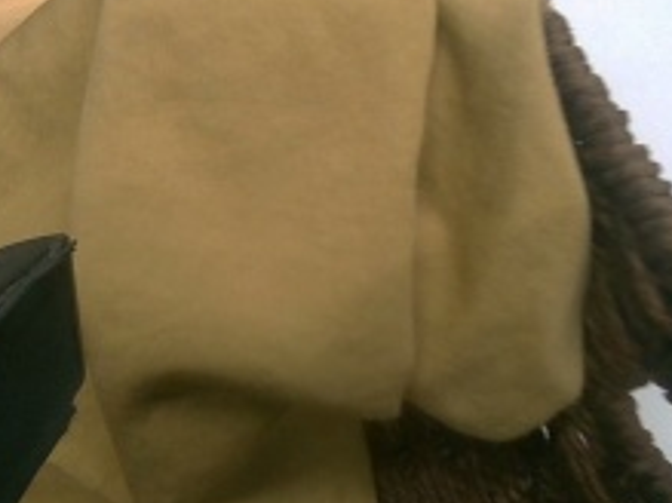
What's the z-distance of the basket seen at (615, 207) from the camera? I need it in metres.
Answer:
Maybe 0.125 metres.
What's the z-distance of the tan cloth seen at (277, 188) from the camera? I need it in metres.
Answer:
Maybe 0.128 metres.
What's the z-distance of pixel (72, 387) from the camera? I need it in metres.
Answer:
Maybe 0.091 metres.
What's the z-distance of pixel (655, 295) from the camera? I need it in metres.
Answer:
Maybe 0.122 metres.
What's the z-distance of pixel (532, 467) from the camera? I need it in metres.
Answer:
Maybe 0.203 metres.
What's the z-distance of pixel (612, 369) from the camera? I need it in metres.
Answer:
Maybe 0.142 metres.
